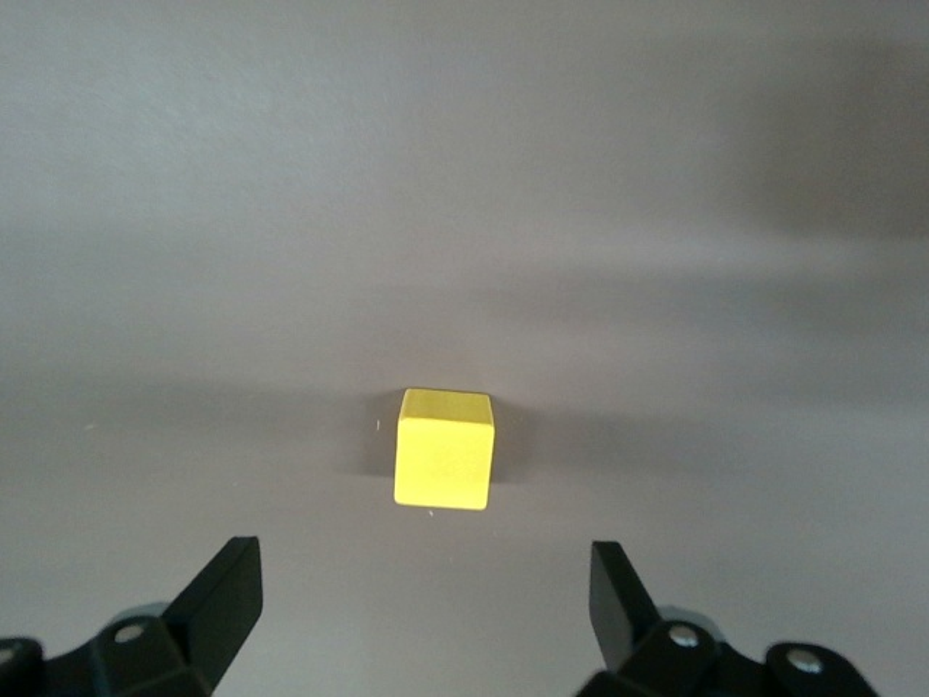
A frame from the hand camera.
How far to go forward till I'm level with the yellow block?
12.3 cm
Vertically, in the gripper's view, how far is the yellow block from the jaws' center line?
0.7 cm up
